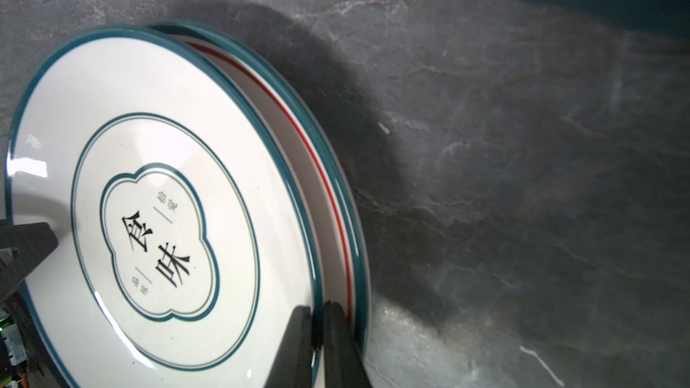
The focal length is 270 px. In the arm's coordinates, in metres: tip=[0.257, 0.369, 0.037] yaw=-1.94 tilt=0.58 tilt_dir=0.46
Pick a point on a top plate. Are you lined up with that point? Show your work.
Top plate: at (146, 162)
Going straight down, the gripper lands at: (337, 281)
Offset right in the picture ≈ -0.097 m
Offset up in the picture ≈ 0.048 m
Picture right, in the arm's axes = (cos(yaw), sin(yaw)) = (cos(-1.94), sin(-1.94)) = (-0.361, -0.933)
Picture up, in the arm's axes = (-sin(yaw), cos(yaw)) = (0.933, -0.361)
Move = offset right * picture right + offset up * picture up = -0.097 * (-0.361, -0.933) + 0.048 * (0.933, -0.361) = (0.080, 0.073) m
Goal = tip + move = (0.257, 0.369) + (0.080, 0.073) = (0.337, 0.442) m
Length of the move = sqrt(0.080^2 + 0.073^2) = 0.108 m
Lined up (within 0.02 m)? 0.108 >= 0.02, so no
